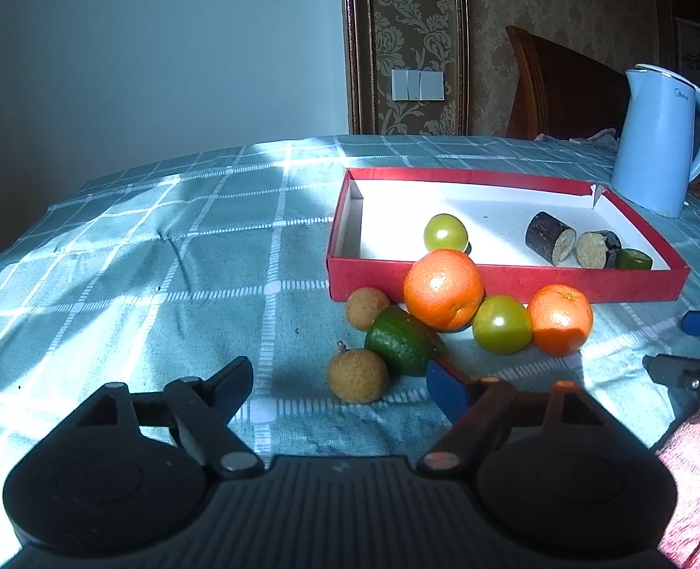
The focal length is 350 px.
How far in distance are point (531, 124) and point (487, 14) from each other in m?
0.414

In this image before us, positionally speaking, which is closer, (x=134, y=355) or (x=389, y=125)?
(x=134, y=355)

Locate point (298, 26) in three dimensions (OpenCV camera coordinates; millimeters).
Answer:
(-125, -649, 686)

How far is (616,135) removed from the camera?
1.189 metres

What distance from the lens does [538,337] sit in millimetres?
174

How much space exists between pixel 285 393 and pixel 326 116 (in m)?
0.846

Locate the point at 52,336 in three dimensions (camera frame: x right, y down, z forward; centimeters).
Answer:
(-23.5, 4.3, 19.5)

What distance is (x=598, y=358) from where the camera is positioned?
0.565ft

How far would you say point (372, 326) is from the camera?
0.171m

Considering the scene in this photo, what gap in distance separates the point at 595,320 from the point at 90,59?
104.3 centimetres

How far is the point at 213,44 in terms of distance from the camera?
2.105ft

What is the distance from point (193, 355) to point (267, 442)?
0.077 meters

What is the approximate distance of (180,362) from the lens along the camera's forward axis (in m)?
0.185

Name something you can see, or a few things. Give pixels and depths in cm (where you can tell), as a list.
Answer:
- dark green fruit (402, 340): 16.6 cm
- green tomato (445, 233): 24.4 cm
- pale blue kettle (658, 140)
- wooden chair (559, 91): 95.7 cm
- green slice (634, 260): 20.3 cm
- red tray (503, 281): 20.2 cm

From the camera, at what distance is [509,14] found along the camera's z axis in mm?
843

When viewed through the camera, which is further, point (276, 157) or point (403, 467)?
point (276, 157)

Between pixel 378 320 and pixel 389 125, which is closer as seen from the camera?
pixel 378 320

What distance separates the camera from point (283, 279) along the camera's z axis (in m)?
0.251
